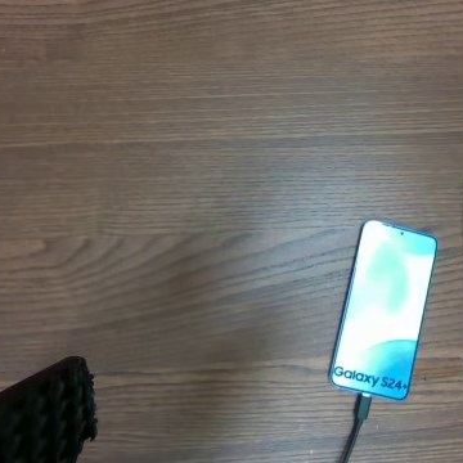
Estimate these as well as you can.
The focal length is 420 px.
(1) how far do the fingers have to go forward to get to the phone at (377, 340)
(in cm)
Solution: 23.5
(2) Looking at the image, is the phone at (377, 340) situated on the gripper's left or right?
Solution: right
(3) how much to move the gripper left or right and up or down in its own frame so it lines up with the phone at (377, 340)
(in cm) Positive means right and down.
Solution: [7.7, 18.9]
